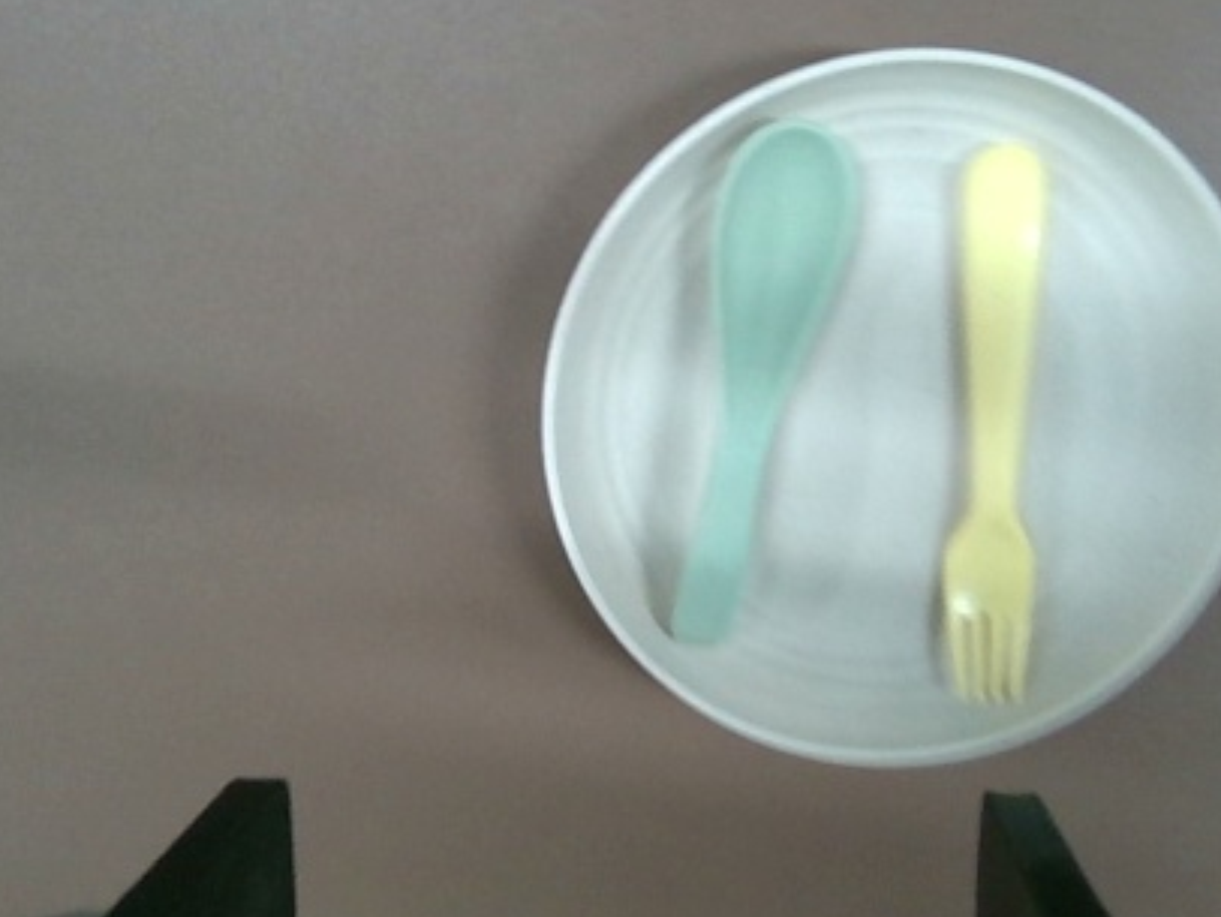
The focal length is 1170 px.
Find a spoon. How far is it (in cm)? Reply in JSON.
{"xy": [762, 359], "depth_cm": 32.2}
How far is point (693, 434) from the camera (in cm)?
33.4
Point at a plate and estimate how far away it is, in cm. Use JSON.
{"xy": [1168, 371], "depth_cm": 33.8}
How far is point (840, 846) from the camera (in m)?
0.373
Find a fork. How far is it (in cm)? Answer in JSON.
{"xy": [1002, 422], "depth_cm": 33.3}
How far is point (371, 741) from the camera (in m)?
0.352
